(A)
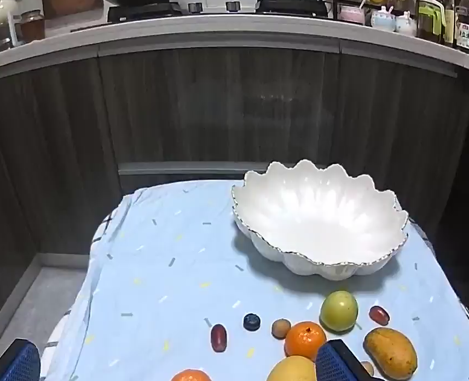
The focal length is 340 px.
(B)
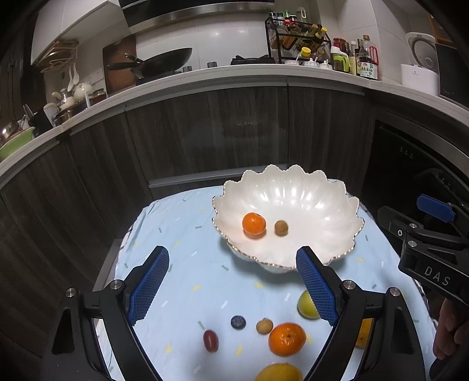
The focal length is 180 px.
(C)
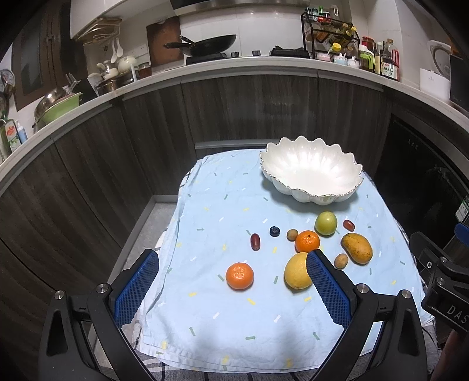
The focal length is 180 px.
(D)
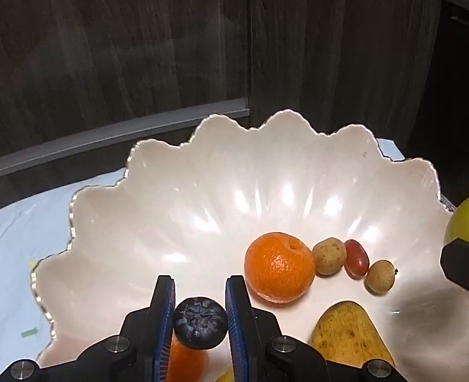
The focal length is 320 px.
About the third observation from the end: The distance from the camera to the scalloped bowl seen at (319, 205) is 0.375 m.
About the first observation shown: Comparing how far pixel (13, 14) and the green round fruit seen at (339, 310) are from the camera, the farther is pixel (13, 14).
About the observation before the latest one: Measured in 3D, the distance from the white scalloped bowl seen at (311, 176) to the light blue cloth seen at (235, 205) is 0.243 m.
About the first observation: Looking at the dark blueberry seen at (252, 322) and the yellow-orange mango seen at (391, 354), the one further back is the dark blueberry.
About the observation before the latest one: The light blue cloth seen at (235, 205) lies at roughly 0.431 m from the camera.
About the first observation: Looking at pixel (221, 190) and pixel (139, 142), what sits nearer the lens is pixel (221, 190).
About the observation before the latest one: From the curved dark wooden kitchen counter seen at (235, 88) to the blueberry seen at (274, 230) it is 0.614 m.
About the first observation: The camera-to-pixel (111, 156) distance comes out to 0.893 m.
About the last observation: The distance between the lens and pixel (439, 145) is 0.583 m.
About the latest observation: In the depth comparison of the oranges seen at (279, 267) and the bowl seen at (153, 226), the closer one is the oranges.
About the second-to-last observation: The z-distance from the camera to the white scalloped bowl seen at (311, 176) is 0.485 m.
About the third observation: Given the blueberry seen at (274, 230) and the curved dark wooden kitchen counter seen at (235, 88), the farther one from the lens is the curved dark wooden kitchen counter.
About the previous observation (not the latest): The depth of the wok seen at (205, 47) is 0.677 m.
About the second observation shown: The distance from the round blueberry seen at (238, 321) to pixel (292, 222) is 0.230 m.
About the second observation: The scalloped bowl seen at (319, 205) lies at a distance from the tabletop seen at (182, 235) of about 0.311 m.
